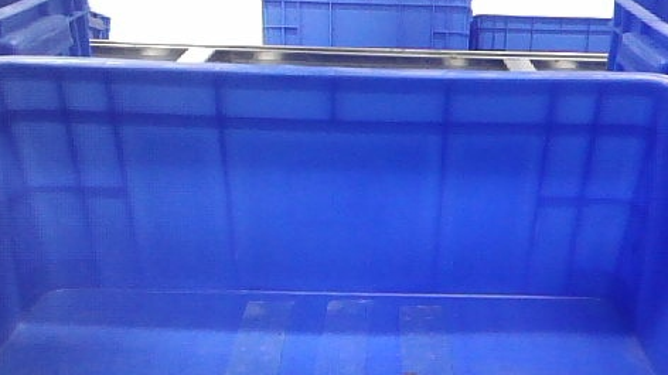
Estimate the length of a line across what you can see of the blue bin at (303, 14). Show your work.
Physical size ≈ 31.1 cm
Opposite edges: (263, 14), (470, 21)
Size in pixels = √((470 − 263)² + (21 − 14)²) = 207 px
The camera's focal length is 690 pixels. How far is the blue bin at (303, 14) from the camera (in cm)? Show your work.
Depth = focal length × physical size / size in pixels = 690 × 31.1 / 207 = 103.7 cm
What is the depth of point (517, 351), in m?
0.417
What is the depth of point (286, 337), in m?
0.423
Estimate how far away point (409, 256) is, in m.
0.449
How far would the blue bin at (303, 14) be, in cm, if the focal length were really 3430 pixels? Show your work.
Depth = focal length × physical size / size in pixels = 3430 × 31.1 / 207 = 515.3 cm
